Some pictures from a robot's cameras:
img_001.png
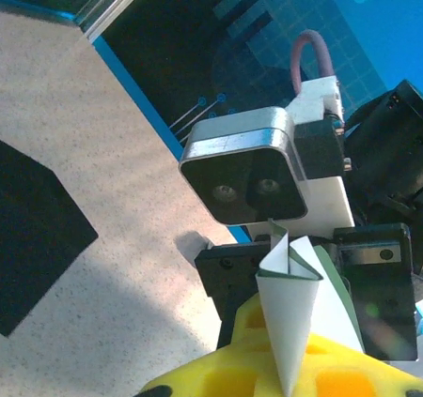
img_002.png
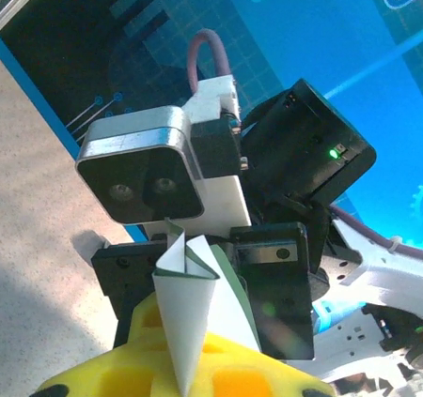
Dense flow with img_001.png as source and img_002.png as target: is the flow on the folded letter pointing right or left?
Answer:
left
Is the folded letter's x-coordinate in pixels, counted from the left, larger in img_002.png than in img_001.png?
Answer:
no
